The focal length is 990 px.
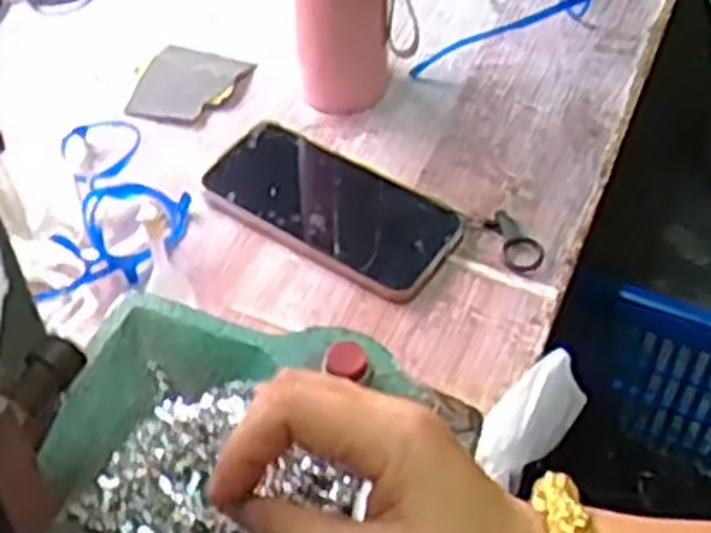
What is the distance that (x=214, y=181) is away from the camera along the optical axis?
24.59 inches

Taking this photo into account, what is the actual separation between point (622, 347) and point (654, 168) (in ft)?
1.834

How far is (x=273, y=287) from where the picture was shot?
0.590m

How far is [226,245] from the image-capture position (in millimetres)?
607

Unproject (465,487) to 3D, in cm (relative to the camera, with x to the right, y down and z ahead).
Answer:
(3.8, 7.7, 35.2)

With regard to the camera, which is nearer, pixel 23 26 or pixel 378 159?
pixel 378 159

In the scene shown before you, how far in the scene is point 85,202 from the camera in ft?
1.974

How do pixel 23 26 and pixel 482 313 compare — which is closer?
pixel 482 313

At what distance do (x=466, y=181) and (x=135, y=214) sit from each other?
212 mm

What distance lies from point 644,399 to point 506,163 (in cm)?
54.9

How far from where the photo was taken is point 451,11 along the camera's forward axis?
76.2cm

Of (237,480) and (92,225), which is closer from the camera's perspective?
(237,480)

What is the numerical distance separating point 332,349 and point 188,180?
21.8 centimetres

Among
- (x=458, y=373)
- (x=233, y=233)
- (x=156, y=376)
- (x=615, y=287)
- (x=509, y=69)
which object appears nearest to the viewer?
(x=156, y=376)

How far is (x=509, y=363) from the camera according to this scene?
1.797 ft

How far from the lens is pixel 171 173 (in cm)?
63.2

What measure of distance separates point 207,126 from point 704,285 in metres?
1.100

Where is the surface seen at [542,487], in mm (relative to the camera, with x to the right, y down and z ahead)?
(71, 84, 384)

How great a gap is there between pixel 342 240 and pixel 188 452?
7.68 inches

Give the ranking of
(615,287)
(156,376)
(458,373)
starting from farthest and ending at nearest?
(615,287) → (458,373) → (156,376)

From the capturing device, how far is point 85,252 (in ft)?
1.910

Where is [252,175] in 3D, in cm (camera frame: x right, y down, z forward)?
(-6.6, -5.9, 62.8)

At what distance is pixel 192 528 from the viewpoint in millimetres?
425
